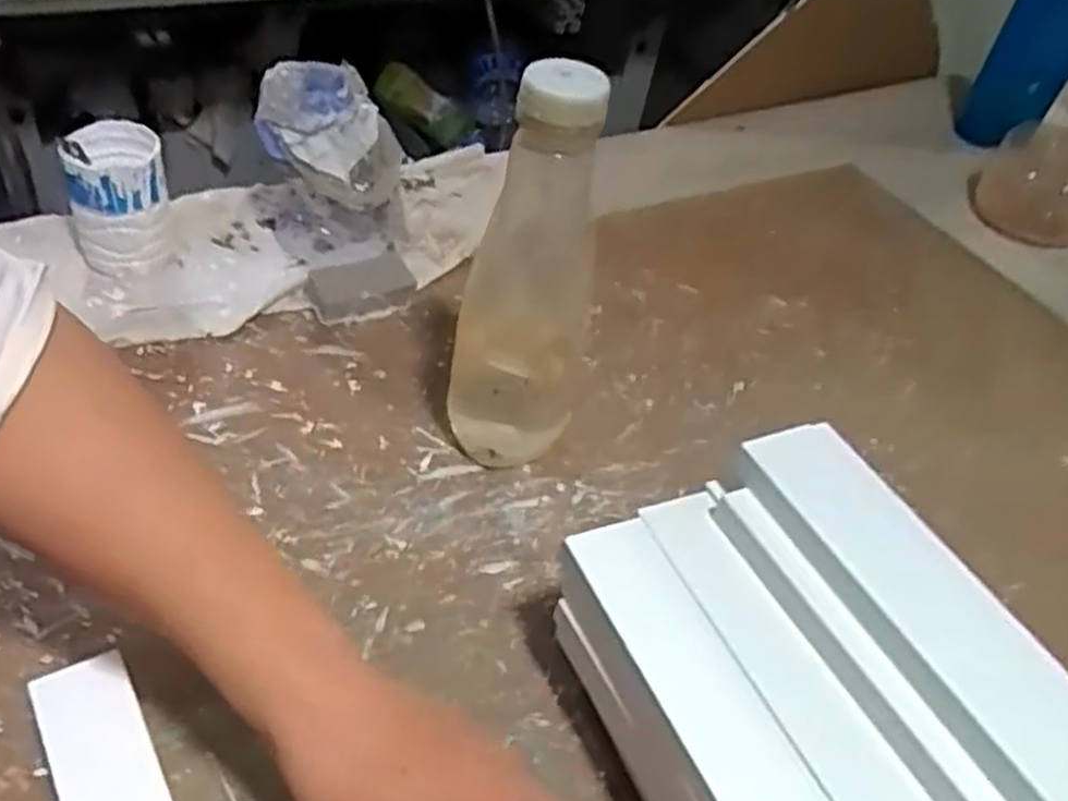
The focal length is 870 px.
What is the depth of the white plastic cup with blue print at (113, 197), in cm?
61.1
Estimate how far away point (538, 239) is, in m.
0.434
